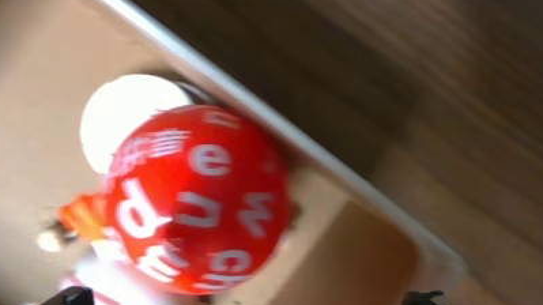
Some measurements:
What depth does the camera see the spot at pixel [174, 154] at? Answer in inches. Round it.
5
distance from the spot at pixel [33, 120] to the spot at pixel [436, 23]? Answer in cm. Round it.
19
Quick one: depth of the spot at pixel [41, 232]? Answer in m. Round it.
0.20
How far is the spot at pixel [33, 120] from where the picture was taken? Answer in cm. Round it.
19
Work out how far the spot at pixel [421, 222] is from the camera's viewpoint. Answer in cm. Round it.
21
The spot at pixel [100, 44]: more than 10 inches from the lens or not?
nope
